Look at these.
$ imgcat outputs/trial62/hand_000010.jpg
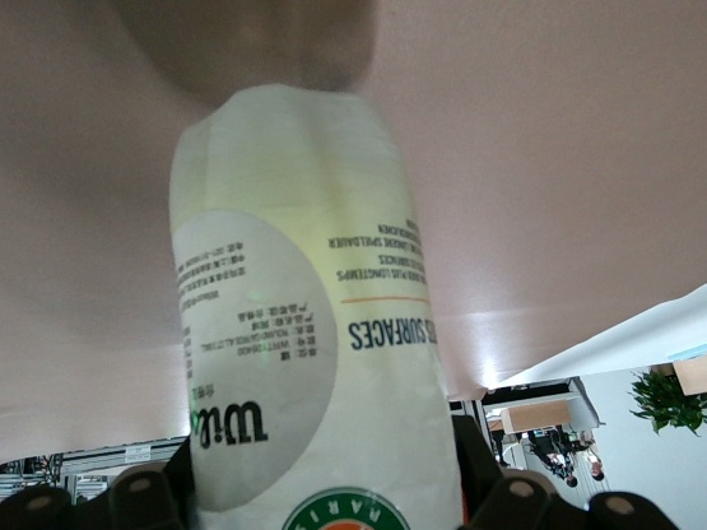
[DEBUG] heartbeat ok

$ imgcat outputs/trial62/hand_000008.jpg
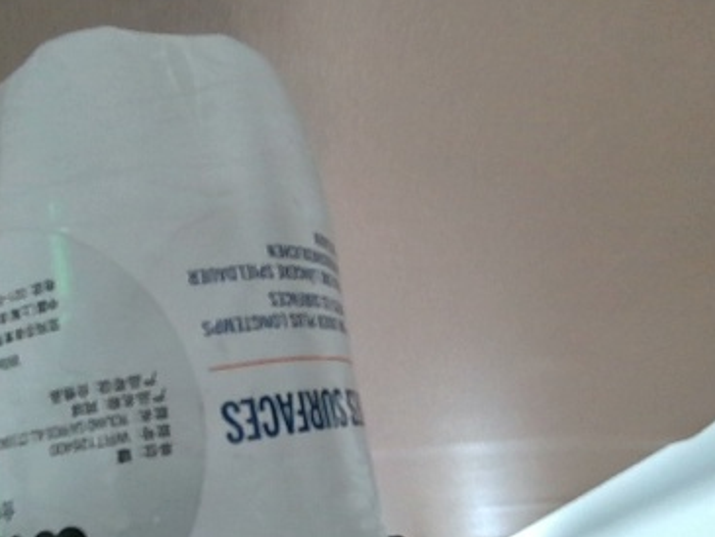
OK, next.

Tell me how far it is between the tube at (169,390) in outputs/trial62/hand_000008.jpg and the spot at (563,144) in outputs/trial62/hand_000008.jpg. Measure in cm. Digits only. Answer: 19.8
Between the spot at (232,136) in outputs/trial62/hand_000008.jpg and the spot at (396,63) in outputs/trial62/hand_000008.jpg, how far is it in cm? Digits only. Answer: 10.7
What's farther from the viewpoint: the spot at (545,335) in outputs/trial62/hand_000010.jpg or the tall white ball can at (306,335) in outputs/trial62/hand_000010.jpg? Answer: spot at (545,335) in outputs/trial62/hand_000010.jpg
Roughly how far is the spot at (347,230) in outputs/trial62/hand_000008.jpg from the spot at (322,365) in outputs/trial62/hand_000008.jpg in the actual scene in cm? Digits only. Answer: 17.2
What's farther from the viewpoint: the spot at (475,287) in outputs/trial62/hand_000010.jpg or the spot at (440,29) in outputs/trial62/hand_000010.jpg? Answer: spot at (475,287) in outputs/trial62/hand_000010.jpg
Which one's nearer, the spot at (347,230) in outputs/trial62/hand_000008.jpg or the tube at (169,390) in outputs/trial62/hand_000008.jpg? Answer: tube at (169,390) in outputs/trial62/hand_000008.jpg
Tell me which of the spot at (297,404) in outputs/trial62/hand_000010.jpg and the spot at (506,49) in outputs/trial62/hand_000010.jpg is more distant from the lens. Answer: spot at (506,49) in outputs/trial62/hand_000010.jpg
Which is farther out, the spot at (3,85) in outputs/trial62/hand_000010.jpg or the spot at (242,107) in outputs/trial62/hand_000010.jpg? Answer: spot at (3,85) in outputs/trial62/hand_000010.jpg
